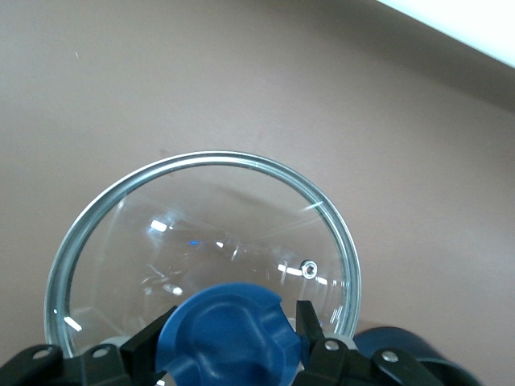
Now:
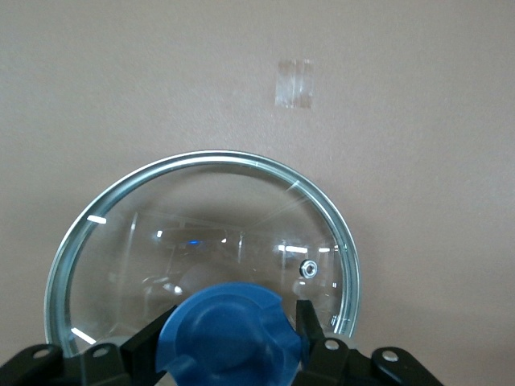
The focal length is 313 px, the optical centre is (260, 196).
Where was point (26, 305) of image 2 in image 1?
[1, 251]
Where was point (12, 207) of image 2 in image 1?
[6, 198]
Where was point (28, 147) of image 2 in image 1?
[21, 169]
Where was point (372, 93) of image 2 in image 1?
[209, 176]
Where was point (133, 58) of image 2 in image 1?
[85, 134]
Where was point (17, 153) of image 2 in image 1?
[15, 171]
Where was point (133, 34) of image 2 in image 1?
[88, 122]
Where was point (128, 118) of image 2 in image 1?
[76, 164]
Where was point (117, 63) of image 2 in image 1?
[76, 135]
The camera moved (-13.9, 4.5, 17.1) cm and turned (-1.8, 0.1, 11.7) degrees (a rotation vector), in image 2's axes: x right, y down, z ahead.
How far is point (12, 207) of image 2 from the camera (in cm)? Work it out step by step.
Same point in image 1: (6, 198)
Lens distortion: small
Without the rotation = (6, 198) rotated by (1.8, -0.1, -11.7) degrees = (10, 240)
Disparity in y = 240 - 207 = 33 px
Pixels from centre = 240 - 196 = 44 px
Depth = (focal length × move down - pixels from centre × move ahead) / disparity = (313 × 4.5 - 44 × 17.1) / 33 = (1408.5 - 752.4) / 33 = 656.1 / 33 = 19.9 cm
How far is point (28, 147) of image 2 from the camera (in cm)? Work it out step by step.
Same point in image 1: (21, 169)
Lens distortion: small
Without the rotation = (21, 169) rotated by (1.8, -0.1, -11.7) degrees = (18, 208)
Disparity in y = 208 - 147 = 61 px
Pixels from centre = 208 - 196 = 12 px
Depth = (focal length × move down - pixels from centre × move ahead) / disparity = (313 × 4.5 - 12 × 17.1) / 61 = (1408.5 - 205.2) / 61 = 1203.3 / 61 = 19.7 cm
